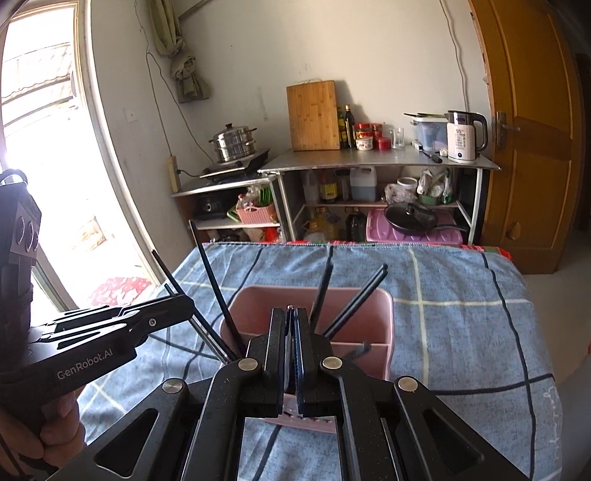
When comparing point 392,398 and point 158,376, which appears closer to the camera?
point 392,398

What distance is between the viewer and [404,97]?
1.142 meters

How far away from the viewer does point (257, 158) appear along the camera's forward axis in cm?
137.1

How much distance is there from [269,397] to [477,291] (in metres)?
0.411

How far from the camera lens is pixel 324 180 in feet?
4.759

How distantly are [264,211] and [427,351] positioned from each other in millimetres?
1124

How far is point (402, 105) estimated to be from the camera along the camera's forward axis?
3.845 feet

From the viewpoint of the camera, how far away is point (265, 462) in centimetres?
18.0

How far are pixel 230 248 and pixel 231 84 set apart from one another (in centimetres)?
137.5

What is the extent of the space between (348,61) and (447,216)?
42.40 inches

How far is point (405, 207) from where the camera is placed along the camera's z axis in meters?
1.214

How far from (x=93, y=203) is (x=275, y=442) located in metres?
3.877

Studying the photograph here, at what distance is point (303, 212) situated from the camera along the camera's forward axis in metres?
1.516

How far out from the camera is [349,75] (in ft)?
3.846

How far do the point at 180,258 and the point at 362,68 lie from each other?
5.517ft

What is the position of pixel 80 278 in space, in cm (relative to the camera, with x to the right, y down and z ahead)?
(-274.3, 43.7, 215.4)

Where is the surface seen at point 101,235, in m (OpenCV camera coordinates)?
(-3.216, -0.143, 3.089)

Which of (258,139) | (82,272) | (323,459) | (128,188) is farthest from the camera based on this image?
(82,272)

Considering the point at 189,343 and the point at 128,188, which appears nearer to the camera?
the point at 189,343

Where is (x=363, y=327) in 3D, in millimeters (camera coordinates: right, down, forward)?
(67, 83, 217)

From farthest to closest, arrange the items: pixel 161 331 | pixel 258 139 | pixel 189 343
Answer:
pixel 258 139
pixel 161 331
pixel 189 343

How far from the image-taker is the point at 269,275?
1.541 ft

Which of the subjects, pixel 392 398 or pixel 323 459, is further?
pixel 323 459
